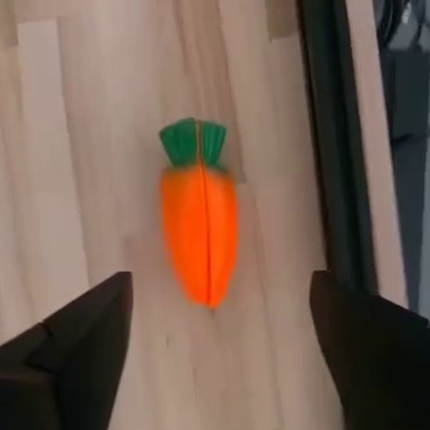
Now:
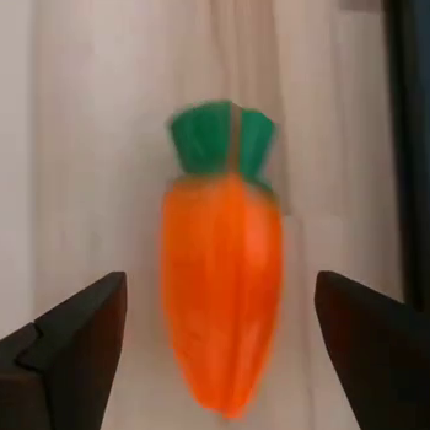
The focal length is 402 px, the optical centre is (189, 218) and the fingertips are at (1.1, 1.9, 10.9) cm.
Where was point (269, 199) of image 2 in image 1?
[225, 178]
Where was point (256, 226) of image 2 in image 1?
[216, 196]
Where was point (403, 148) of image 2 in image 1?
[315, 135]
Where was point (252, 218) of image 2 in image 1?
[214, 192]
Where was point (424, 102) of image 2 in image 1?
[324, 105]
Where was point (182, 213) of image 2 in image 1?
[172, 190]
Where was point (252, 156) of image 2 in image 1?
[212, 152]
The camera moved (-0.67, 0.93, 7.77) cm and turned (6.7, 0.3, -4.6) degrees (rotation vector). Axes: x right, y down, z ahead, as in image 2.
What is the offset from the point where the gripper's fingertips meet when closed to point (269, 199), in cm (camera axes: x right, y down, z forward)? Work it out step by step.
In image 1: (225, 178)
Lens distortion: small
With the camera's turn undone = (225, 178) rotated by (-6.7, -0.3, 4.6) degrees = (224, 228)
Shift in x = 224 - 269 = -45 px
Pixels from centre = 224 - 189 = 35 px
Depth = (focal length * move right - pixels from centre * move ahead) / shift = (402 * (-0.67) - 35 * 7.77) / (-45) = (-269.34 - 271.95) / (-45) = -541.29 / (-45) = 12.0 cm
Right of the camera = (x - centre x) * depth / focal length = (269 - 189) * 12.0 / 402 = 2.4 cm
Down from the camera = (y - centre y) * depth / focal length = (199 - 218) * 12.0 / 402 = -0.6 cm
From the fingertips = (right, down, depth) - fingertips = (2.4, -0.6, 12.0) - (1.1, 1.9, 10.9) = (1.3, -2.5, 1.1) cm
If I closed now, would that point be between the fingertips? no
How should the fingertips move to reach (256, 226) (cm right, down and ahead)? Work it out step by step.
In image 1: (216, 196)
Lens distortion: small
With the camera's turn undone = (216, 196) rotated by (-6.7, -0.3, 4.6) degrees = (214, 245)
Shift in x = 214 - 256 = -42 px
Pixels from centre = 214 - 189 = 25 px
Depth = (focal length * move right - pixels from centre * move ahead) / shift = (402 * (-0.67) - 25 * 7.77) / (-42) = (-269.34 - 194.25) / (-42) = -463.59 / (-42) = 11.0 cm
Right of the camera = (x - centre x) * depth / focal length = (256 - 189) * 11.0 / 402 = 1.8 cm
Down from the camera = (y - centre y) * depth / focal length = (226 - 218) * 11.0 / 402 = 0.2 cm
From the fingertips = (right, down, depth) - fingertips = (1.8, 0.2, 11.0) - (1.1, 1.9, 10.9) = (0.7, -1.7, 0.1) cm
If I closed now, would that point be between the fingertips? maybe
